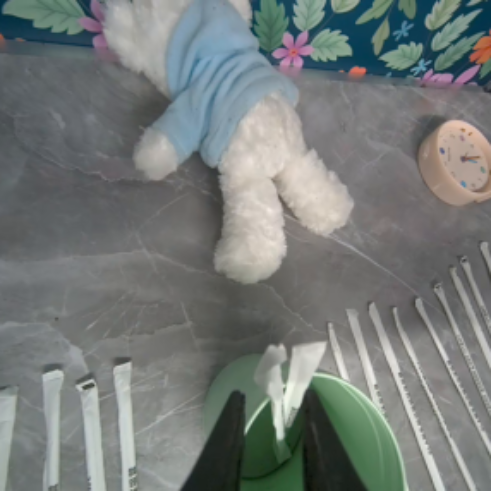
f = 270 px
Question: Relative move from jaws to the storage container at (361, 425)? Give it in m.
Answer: About 0.052 metres to the right, 0.080 metres down and 0.042 metres forward.

